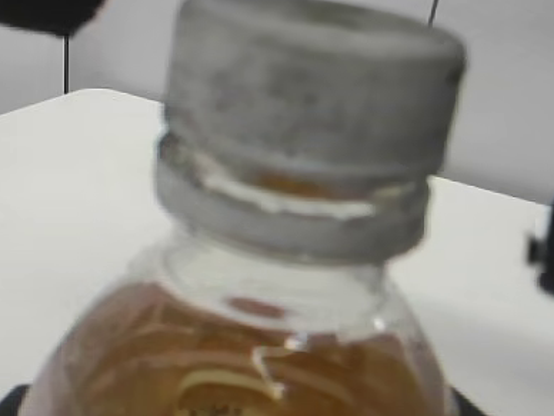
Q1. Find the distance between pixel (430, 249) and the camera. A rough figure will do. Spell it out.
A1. Fifty-two centimetres

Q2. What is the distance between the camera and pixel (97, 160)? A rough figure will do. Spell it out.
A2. Fifty-eight centimetres

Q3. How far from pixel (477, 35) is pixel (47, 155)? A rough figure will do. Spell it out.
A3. Thirty-eight centimetres

